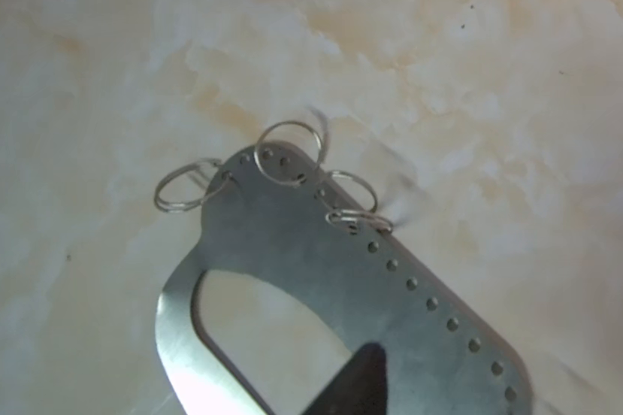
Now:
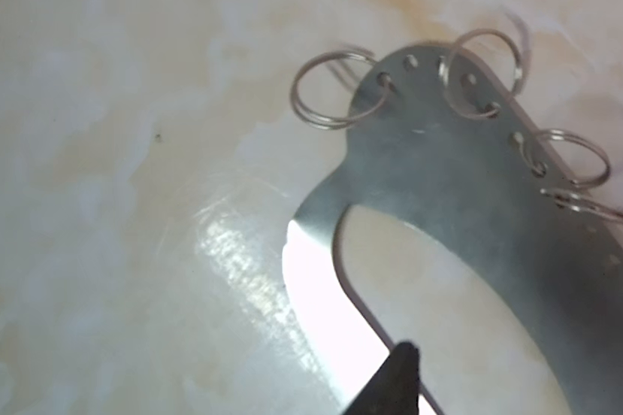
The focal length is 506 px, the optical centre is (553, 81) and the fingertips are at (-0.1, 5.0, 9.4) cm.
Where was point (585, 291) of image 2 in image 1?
[375, 291]
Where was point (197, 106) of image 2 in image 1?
[97, 227]
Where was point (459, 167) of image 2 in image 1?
[282, 224]
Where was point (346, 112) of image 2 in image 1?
[196, 199]
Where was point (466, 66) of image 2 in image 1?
[284, 152]
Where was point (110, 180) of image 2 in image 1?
[31, 299]
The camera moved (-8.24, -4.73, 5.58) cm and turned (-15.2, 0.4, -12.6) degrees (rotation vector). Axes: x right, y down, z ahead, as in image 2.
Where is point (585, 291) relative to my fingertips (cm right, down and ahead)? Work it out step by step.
Match in image 1: (375, 291)
Lens distortion: small
Without the rotation = (375, 291) rotated by (15.2, -0.4, 12.6) degrees = (357, 107)
Parallax in x = 357 - 585 = -228 px
Pixels from centre = 357 - 553 = -196 px
Depth = (focal length × move right - pixels from centre × move ahead) / parallax = (506 × (-8.24) - (-196) × 5.58) / (-228) = (-4169.44 - (-1093.68)) / (-228) = -3075.76 / (-228) = 13.5 cm
Right of the camera ≈ 0.8 cm
Down from the camera ≈ 5.2 cm
From the fingertips = (right, down, depth) - fingertips = (0.8, 5.2, 13.5) - (-0.1, 5.0, 9.4) = (0.9, 0.2, 4.1) cm
Is that point where the fingertips would close? no
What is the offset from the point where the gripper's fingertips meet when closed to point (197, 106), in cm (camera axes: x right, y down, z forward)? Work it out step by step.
Match in image 1: (97, 227)
Lens distortion: small, but non-square pixels can throw off triangulation
Estimated depth ≈ 14.6 cm
Right of the camera = (x - centre x) × depth / focal length = (197 - 553) × 14.6 / 506 = -10.3 cm
Down from the camera = (y - centre y) × depth / focal length = (106 - 81) × 14.6 / 506 = 0.7 cm
From the fingertips = (right, down, depth) - fingertips = (-10.3, 0.7, 14.6) - (-0.1, 5.0, 9.4) = (-10.2, -4.3, 5.2) cm
Is that point where the fingertips would close? no
